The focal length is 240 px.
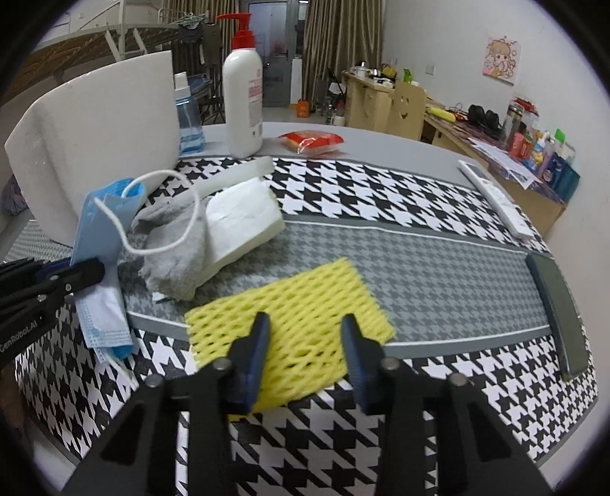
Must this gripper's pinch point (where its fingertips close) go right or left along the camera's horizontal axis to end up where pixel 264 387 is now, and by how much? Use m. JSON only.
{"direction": "left", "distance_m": 0.021}

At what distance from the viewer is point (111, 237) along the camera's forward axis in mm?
113

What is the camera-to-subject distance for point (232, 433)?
9.1 cm

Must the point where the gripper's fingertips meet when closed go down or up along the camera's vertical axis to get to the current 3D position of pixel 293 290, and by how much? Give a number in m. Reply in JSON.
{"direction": "up", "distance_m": 0.019}

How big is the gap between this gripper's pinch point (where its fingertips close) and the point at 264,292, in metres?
0.031

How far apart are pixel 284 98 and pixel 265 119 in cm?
84.8

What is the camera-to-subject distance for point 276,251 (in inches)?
6.79

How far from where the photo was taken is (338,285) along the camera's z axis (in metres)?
0.139

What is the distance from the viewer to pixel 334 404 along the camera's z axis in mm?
105

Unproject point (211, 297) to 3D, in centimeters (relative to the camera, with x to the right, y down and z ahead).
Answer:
(-6.2, 2.5, 14.3)

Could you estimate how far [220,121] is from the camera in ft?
8.375

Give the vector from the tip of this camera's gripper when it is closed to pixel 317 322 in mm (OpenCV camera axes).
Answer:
(5, -2, -6)

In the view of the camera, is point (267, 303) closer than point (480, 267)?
Yes

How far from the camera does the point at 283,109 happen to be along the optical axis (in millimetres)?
3042

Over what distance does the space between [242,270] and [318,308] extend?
62mm

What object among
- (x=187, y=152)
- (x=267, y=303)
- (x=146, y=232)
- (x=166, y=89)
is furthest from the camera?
(x=187, y=152)

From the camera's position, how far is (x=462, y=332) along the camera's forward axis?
0.439 ft

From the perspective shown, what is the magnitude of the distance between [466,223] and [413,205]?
7.2 cm

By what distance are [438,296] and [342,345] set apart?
0.295ft

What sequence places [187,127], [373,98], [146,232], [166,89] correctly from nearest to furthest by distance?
[146,232] < [166,89] < [187,127] < [373,98]

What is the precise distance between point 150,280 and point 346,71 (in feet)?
11.477

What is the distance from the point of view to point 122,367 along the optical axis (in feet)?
0.334

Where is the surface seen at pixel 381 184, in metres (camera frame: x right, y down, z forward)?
(0.087, -0.087, 0.249)

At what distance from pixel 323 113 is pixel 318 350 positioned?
11.053ft

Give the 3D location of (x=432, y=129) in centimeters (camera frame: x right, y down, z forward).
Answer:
(53.8, -55.0, 77.2)

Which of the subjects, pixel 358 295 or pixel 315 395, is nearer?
pixel 315 395

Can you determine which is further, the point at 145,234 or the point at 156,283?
the point at 145,234
